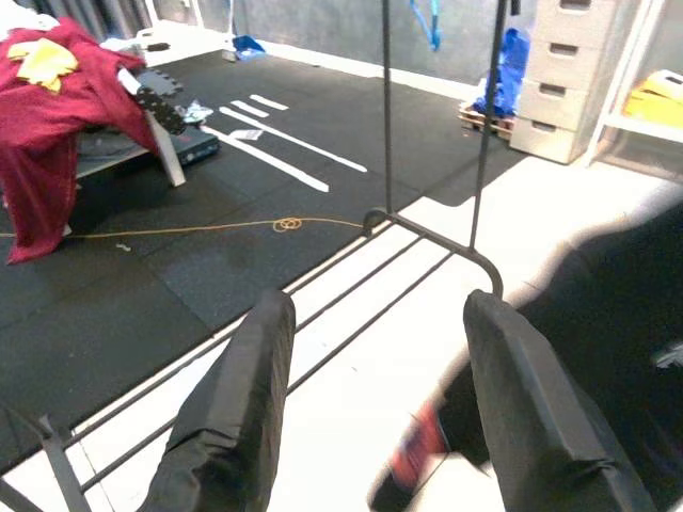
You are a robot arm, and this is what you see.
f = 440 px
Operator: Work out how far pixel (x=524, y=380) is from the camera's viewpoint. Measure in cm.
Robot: Pixel (x=524, y=380) has a depth from the camera of 7.3 centimetres.
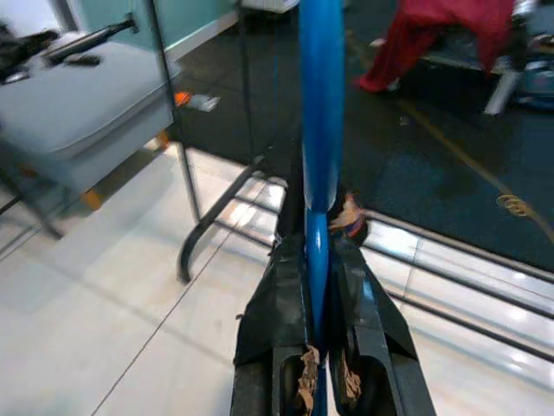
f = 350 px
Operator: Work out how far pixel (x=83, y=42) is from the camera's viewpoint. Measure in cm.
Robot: Pixel (x=83, y=42) has a depth from the camera of 109.0 centimetres.
